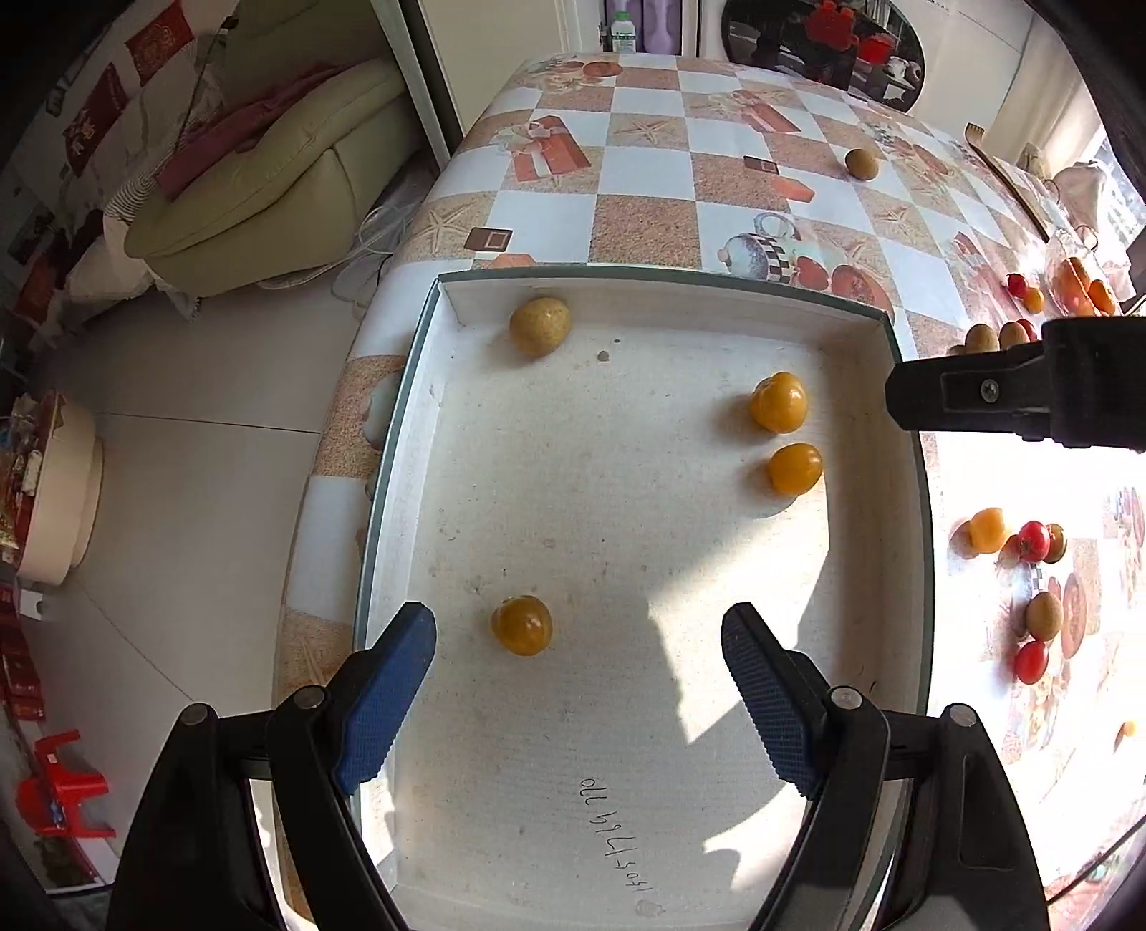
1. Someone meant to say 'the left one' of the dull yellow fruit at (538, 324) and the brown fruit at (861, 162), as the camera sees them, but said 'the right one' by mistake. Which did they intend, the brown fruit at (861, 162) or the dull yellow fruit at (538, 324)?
the dull yellow fruit
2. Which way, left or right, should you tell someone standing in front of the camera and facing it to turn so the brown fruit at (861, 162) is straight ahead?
left
